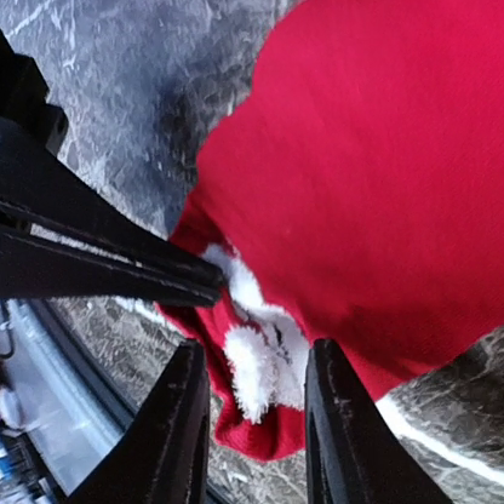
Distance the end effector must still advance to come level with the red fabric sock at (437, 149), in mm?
19 mm
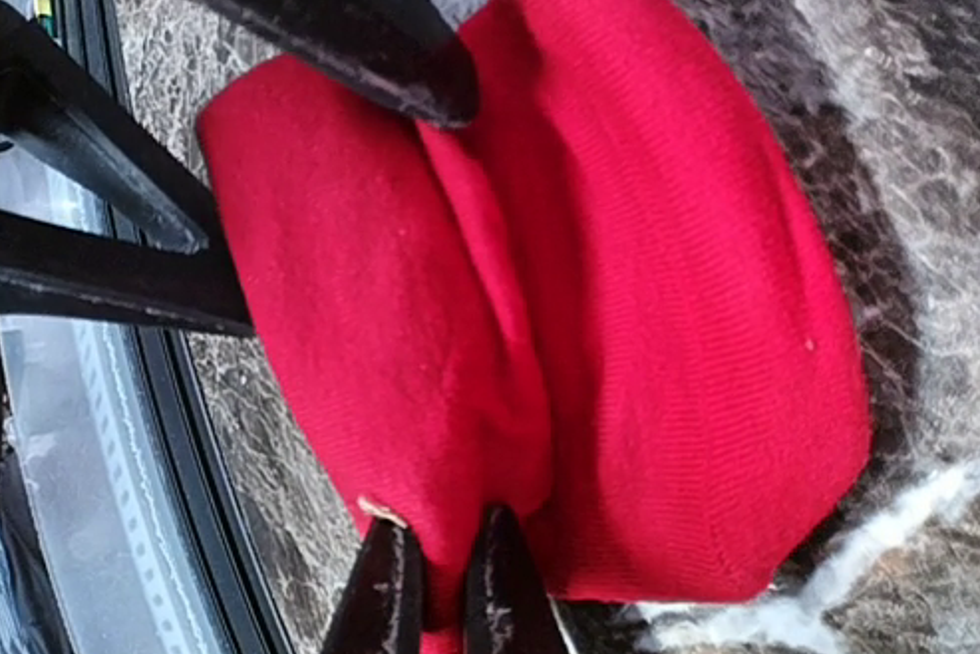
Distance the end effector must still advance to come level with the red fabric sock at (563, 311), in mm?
16 mm
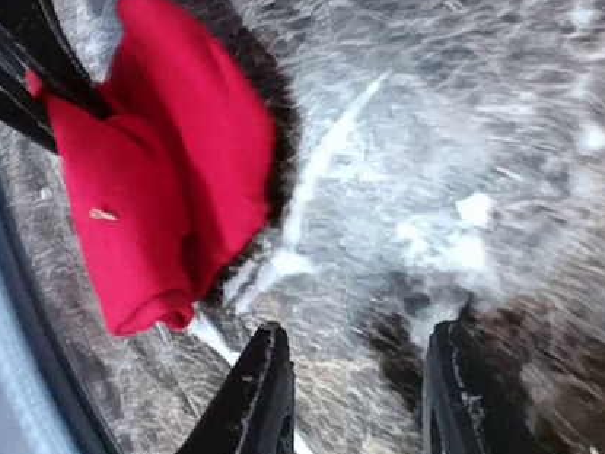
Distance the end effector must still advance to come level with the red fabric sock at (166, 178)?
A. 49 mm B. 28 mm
A
